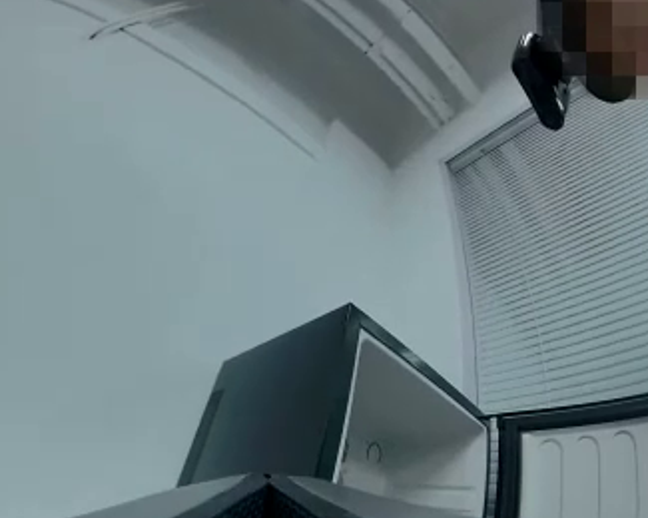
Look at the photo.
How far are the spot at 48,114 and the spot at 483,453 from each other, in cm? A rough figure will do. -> 120 centimetres.
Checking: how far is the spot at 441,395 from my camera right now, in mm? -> 407 millimetres.
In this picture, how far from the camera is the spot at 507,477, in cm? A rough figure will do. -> 39 centimetres.
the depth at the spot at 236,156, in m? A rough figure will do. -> 0.90 metres.
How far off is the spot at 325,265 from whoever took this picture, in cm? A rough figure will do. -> 91 centimetres.
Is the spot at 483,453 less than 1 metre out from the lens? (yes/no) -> Yes.
